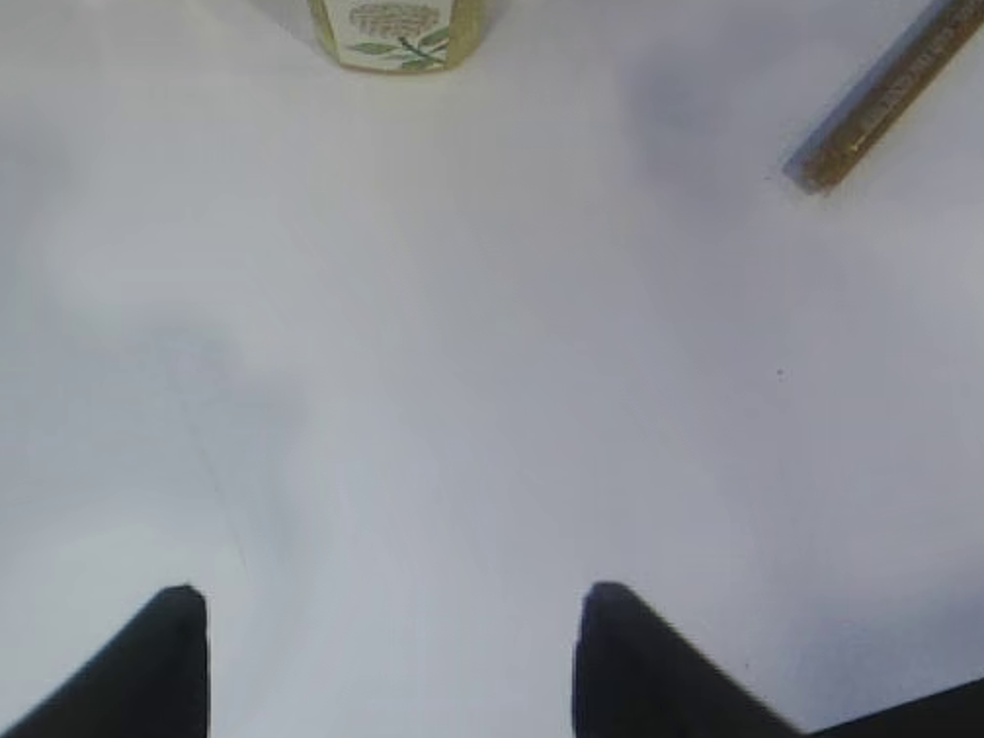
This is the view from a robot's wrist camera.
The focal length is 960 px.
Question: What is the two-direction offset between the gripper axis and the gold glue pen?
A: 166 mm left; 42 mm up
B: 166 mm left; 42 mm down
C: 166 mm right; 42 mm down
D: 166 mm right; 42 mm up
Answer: D

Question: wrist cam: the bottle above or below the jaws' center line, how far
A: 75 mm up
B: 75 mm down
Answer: A

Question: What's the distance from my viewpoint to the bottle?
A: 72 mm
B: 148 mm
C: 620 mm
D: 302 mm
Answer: D

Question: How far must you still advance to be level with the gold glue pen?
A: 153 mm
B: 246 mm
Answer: B

